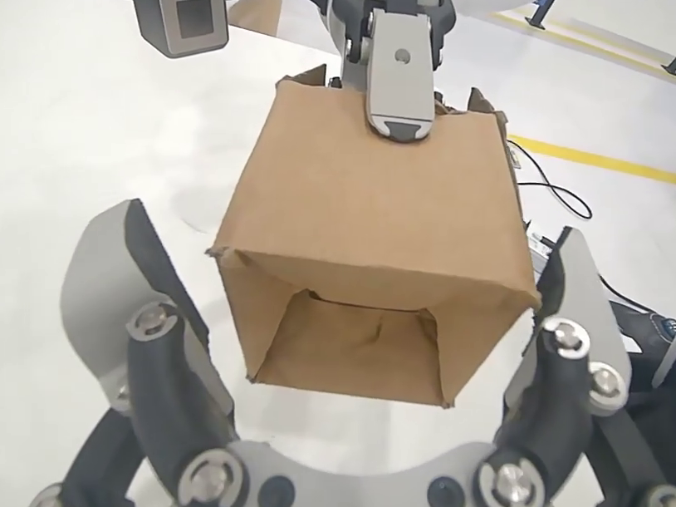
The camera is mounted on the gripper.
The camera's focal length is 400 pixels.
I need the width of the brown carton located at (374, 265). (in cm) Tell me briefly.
The physical width of the brown carton located at (374, 265) comes out to 7.8 cm.
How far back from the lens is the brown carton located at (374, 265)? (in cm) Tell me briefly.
In camera coordinates, the brown carton located at (374, 265) has a depth of 9.5 cm.
